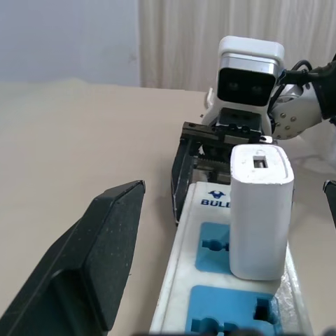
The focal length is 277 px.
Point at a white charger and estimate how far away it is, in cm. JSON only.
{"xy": [260, 209], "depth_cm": 11.1}
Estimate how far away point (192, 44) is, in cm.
118.6
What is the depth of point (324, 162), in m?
0.364
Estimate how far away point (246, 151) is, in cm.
13.1
